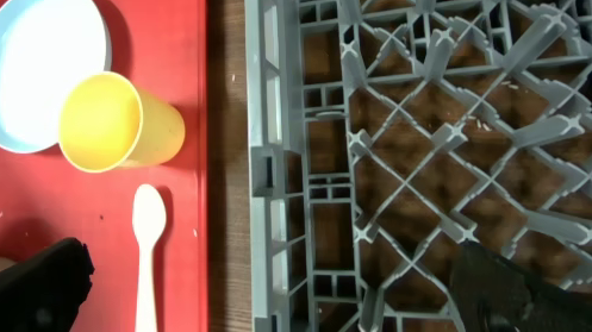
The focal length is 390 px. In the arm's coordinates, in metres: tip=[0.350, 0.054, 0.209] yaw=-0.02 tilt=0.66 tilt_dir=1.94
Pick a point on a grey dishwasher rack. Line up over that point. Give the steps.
Grey dishwasher rack: at (452, 82)
Going straight down, the gripper lands at: (348, 209)
Offset right in the image ≈ 0.078 m
Offset up in the image ≈ 0.093 m
Image right, in the arm's axes = (cos(yaw), sin(yaw)) = (cos(-0.02), sin(-0.02)) = (1.000, -0.020)
Image up, in the arm's axes = (-sin(yaw), cos(yaw)) = (0.020, 1.000)
Move = offset right · image right + offset up · image up = 0.078 · (1.000, -0.020) + 0.093 · (0.020, 1.000) = (0.080, 0.091) m
Target = tip + move = (0.350, 0.054) + (0.080, 0.091) = (0.430, 0.145) m
Length of the move = √(0.080² + 0.091²) = 0.121 m
Lined up to begin with (within 0.02 m)? 0.121 ≥ 0.02, so no
